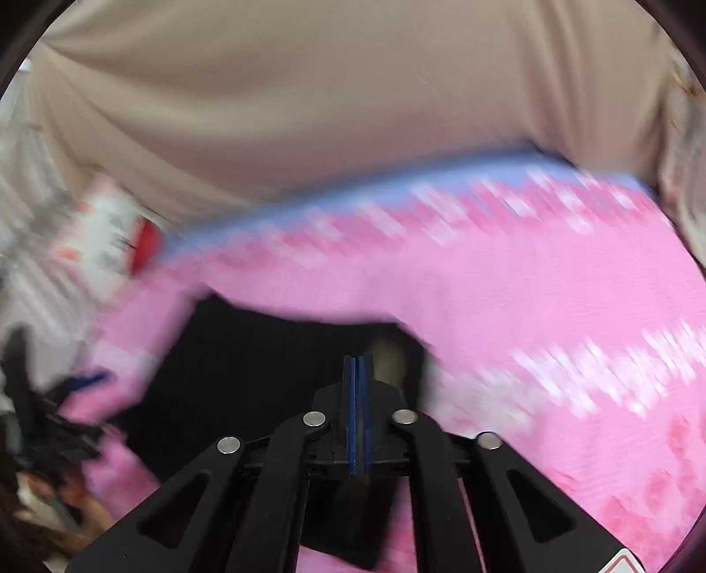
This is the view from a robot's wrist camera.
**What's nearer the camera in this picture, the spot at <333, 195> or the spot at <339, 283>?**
spot at <339, 283>

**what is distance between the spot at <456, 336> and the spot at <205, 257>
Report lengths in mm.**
516

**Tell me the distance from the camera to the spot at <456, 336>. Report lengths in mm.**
217

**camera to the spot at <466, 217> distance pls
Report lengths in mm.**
323

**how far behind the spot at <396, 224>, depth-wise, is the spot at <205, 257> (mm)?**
153

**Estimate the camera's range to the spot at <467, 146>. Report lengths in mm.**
368

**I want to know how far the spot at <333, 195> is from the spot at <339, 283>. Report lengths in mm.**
240

